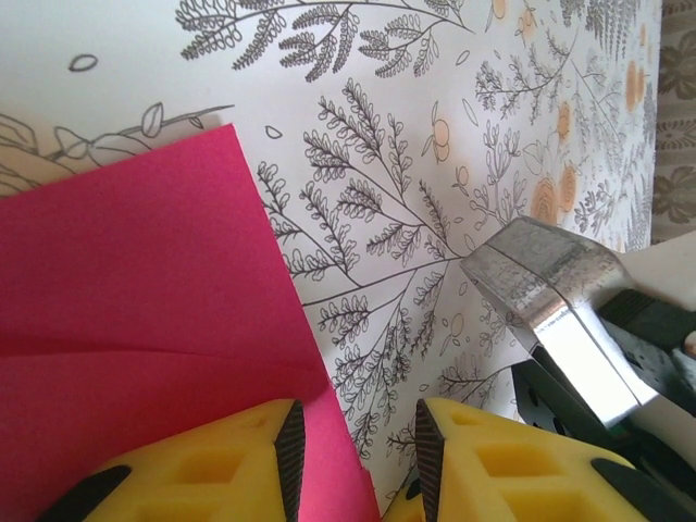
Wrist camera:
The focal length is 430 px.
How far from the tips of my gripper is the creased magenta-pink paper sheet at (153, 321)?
about 0.048 metres

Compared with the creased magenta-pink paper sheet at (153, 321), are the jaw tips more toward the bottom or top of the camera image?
bottom

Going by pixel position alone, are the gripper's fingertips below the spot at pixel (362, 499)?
no

